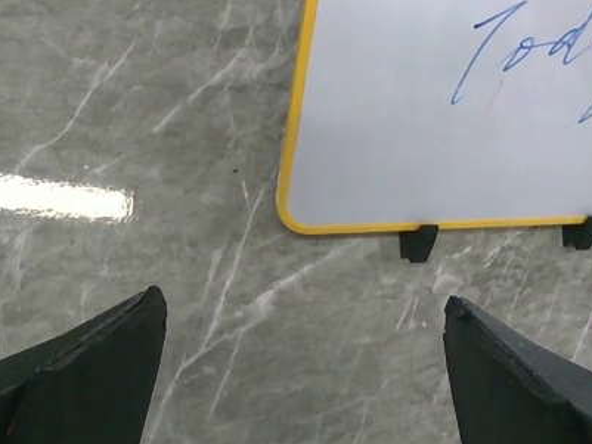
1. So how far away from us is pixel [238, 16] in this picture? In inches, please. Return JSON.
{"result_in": 15.4}
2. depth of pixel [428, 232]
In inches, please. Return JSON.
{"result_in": 15.2}
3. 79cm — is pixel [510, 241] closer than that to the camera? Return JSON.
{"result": true}
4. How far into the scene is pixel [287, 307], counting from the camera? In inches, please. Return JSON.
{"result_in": 15.3}
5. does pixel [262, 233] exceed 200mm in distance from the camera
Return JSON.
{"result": true}
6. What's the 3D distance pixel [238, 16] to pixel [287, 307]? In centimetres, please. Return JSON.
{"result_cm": 19.8}
